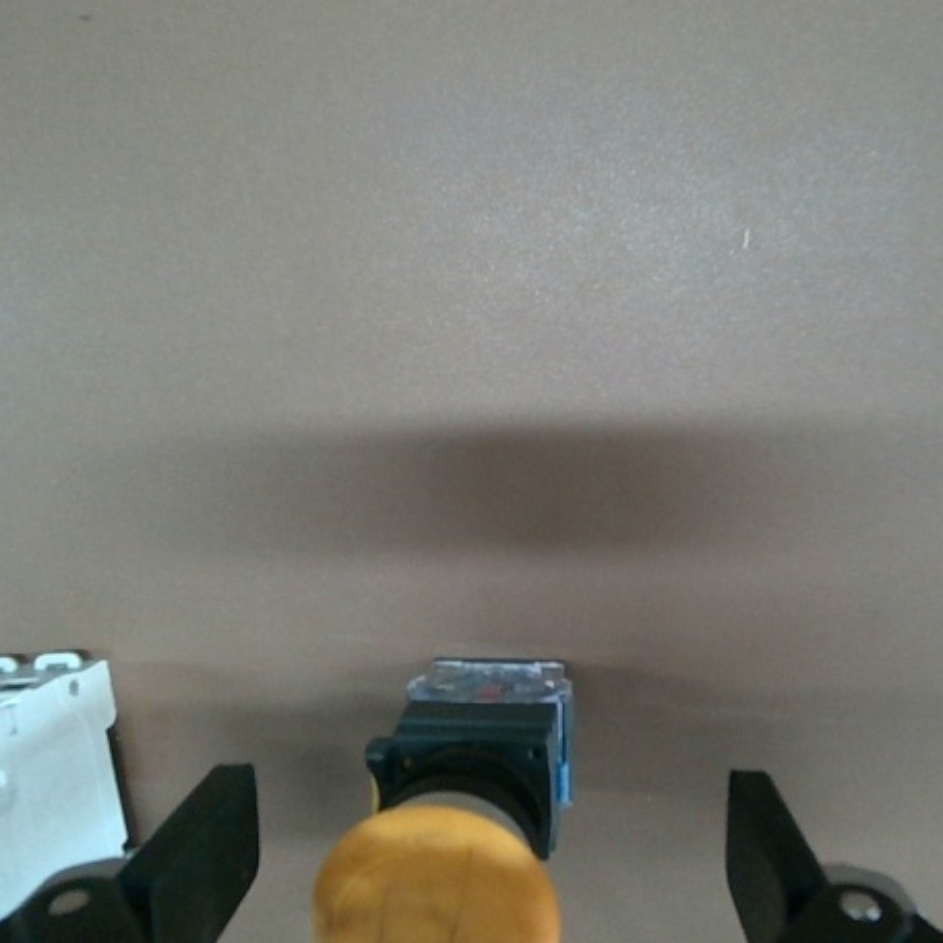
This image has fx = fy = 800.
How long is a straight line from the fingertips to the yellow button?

approx. 5 cm

